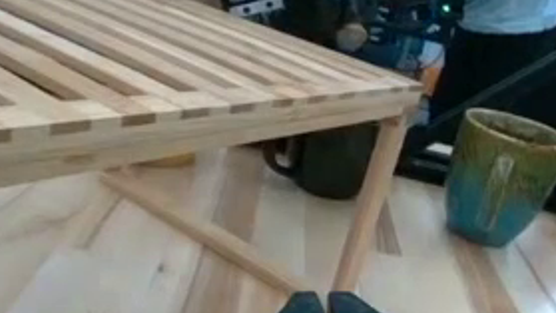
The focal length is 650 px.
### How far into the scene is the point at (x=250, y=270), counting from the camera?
From where the picture was taken, the point at (x=250, y=270) is about 47.4cm away.

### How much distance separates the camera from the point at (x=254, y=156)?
The range from the camera to the point at (x=254, y=156) is 70.8cm.

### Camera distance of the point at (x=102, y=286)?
The point at (x=102, y=286) lies at roughly 41.6cm from the camera.

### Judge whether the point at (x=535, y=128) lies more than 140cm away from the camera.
No

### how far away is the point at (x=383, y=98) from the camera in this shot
Relative to the camera, the point at (x=383, y=98) sits at a depth of 36.7cm.

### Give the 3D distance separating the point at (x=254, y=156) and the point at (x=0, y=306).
The vector from the point at (x=254, y=156) to the point at (x=0, y=306) has a length of 37.4cm.

